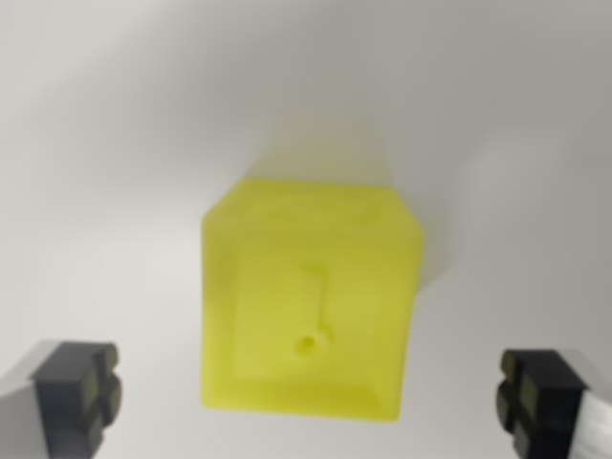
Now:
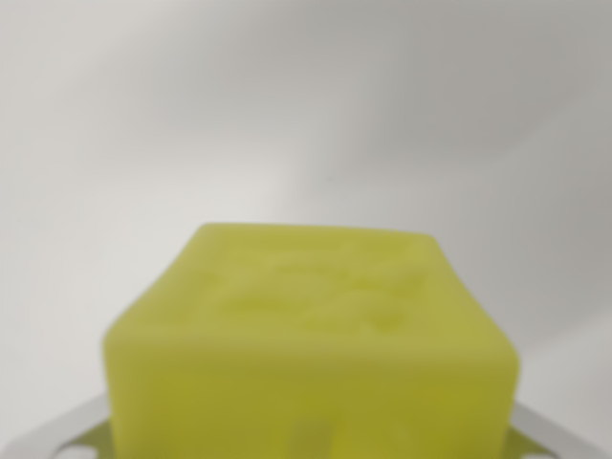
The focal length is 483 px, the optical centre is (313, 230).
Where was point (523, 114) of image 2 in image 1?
[588, 132]
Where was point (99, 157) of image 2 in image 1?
[32, 175]
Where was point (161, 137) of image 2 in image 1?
[112, 151]
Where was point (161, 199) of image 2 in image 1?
[112, 231]
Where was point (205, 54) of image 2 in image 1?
[170, 43]
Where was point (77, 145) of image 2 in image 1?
[3, 160]
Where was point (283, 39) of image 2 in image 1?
[275, 26]
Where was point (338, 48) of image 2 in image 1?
[347, 39]
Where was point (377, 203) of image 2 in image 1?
hidden
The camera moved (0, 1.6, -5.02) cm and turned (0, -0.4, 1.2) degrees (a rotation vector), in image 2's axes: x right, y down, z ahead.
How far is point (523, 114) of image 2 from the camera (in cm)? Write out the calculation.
In image 1: (588, 132)
Lens distortion: small
With the camera's turn undone = (588, 132) rotated by (0, 0.4, -1.2) degrees = (590, 126)
Shift in x = 590 - 523 = 67 px
Pixels from centre = 590 - 313 = 277 px
Depth = (focal length * move right - pixels from centre * move ahead) / shift = (483 * 0 - 277 * (-5.02)) / 67 = (0 - (-1390.54)) / 67 = 1390.54 / 67 = 20.8 cm
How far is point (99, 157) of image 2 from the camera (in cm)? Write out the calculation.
In image 1: (32, 175)
Lens distortion: small
With the camera's turn undone = (32, 175) rotated by (0, 0.4, -1.2) degrees = (35, 181)
Shift in x = 35 - 99 = -64 px
Pixels from centre = 35 - 313 = -278 px
Depth = (focal length * move right - pixels from centre * move ahead) / shift = (483 * 0 - (-278) * (-5.02)) / (-64) = (0 - 1395.56) / (-64) = -1395.56 / (-64) = 21.8 cm
